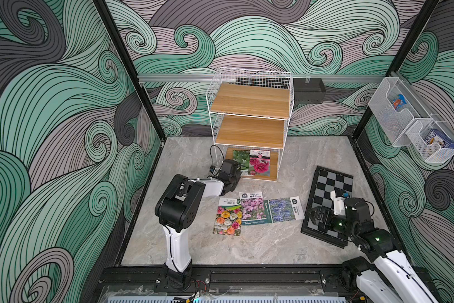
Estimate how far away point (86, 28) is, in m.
0.707
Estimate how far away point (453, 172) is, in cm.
67.8
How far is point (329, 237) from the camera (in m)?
0.821
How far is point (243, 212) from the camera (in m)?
0.921
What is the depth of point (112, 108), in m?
0.839
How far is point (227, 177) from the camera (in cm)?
81.4
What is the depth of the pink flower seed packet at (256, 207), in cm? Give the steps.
Edge pixels: (241, 208), (270, 206)
Real size ~ 13.5 cm
Size in pixels = sqrt((270 - 241)**2 + (208 - 206)**2) = 29 px
Focal length ~ 200 px
Depth = focal length * real size / size in pixels = 200 * 13.5 / 29 = 93.1 cm
